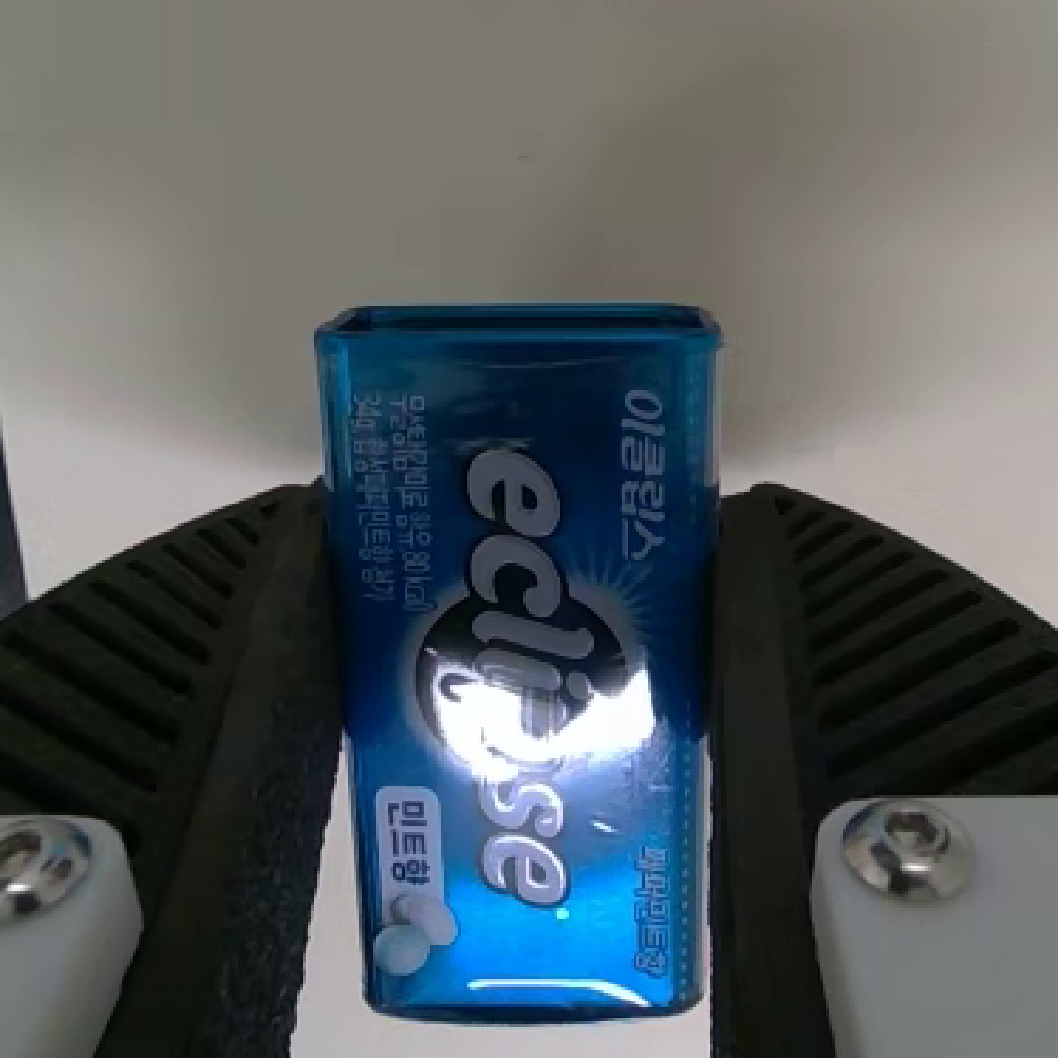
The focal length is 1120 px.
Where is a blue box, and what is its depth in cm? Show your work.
Pixel: (530, 759)
Edge pixels: (517, 306), (517, 1022)
Size in the image = 1022 - 306 = 716 px
True size ≈ 7.4 cm
Distance = focal length * true size / size in the image = 1120 * 7.4 / 716 = 11.6 cm
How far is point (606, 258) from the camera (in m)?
0.152
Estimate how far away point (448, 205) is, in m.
0.150
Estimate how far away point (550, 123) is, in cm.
14.8
